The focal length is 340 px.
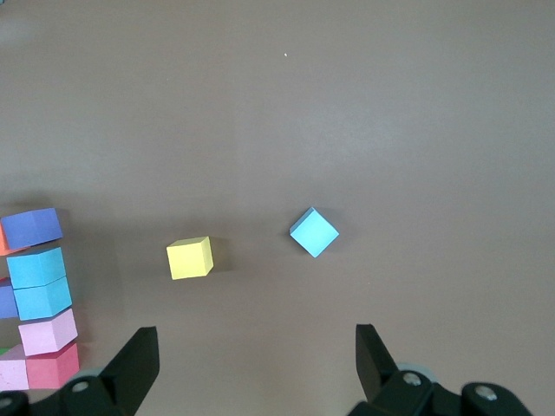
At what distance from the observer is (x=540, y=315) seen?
0.64 metres

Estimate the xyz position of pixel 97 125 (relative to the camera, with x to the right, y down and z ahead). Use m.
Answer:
(-0.342, -0.158, 0.625)

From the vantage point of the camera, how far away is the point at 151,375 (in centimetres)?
14.1

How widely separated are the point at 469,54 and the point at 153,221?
650mm

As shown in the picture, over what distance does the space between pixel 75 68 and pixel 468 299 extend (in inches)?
33.80

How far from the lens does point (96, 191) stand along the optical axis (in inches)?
25.23

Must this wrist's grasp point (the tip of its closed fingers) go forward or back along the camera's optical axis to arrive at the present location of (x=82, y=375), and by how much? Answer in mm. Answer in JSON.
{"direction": "back", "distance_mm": 55}

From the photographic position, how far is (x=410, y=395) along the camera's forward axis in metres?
0.10

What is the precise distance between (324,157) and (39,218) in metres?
0.53

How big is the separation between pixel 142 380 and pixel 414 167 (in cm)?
58.4

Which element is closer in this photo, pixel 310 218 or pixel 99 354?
pixel 310 218

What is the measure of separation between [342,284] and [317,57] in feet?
1.38

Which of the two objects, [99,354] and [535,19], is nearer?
[535,19]

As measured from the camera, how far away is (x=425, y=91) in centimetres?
59.4

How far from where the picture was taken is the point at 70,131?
0.63m

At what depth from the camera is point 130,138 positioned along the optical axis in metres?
0.63

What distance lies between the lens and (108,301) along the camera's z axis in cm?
66.7

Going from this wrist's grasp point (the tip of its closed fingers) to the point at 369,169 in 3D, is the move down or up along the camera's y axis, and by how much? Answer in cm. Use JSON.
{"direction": "up", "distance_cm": 13.3}

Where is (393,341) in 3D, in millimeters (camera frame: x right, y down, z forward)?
(223, 258, 654)

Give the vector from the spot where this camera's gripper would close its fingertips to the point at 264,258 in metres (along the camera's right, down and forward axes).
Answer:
(-0.017, 0.035, 0.480)

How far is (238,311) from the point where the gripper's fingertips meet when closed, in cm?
52.0

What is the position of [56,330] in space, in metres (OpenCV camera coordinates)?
(-0.417, 0.227, 0.622)

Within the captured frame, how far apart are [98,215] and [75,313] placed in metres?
0.21

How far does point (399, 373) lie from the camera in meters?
0.11

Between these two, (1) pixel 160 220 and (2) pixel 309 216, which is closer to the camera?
(2) pixel 309 216
